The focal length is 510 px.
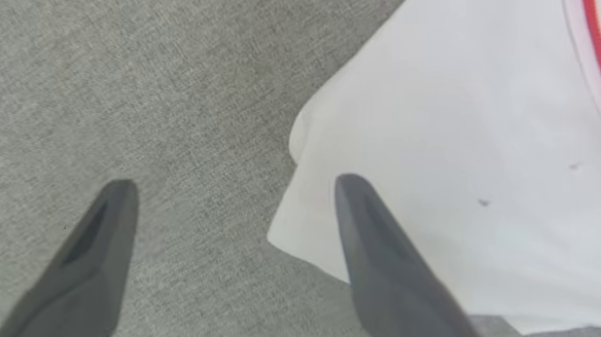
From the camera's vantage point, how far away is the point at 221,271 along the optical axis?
169mm

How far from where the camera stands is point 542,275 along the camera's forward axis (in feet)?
0.500

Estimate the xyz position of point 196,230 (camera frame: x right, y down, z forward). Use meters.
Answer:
(-0.035, 0.021, 0.168)

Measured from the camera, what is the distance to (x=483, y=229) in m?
0.151

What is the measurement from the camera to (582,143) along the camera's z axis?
5.95 inches

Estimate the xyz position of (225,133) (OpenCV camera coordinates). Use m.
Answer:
(-0.025, -0.012, 0.165)

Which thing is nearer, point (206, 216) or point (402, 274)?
point (402, 274)

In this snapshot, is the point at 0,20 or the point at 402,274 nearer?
the point at 402,274

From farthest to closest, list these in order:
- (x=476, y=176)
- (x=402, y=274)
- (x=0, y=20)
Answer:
(x=0, y=20), (x=476, y=176), (x=402, y=274)

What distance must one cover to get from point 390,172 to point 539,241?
0.155 ft

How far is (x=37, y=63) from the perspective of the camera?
0.170 meters

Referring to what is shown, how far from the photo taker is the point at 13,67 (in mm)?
172

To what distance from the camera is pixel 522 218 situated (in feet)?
0.493

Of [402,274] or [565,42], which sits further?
[565,42]

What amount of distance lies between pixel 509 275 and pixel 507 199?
2.3 cm

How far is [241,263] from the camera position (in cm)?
16.8

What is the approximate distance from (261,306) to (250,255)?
0.059ft

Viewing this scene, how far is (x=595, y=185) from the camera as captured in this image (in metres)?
0.150

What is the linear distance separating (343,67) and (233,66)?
0.036 m

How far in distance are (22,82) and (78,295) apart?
128 mm

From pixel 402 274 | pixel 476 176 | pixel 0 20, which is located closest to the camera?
pixel 402 274

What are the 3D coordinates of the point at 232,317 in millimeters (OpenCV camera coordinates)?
(-23, 51, 170)

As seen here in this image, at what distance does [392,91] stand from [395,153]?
0.019 meters
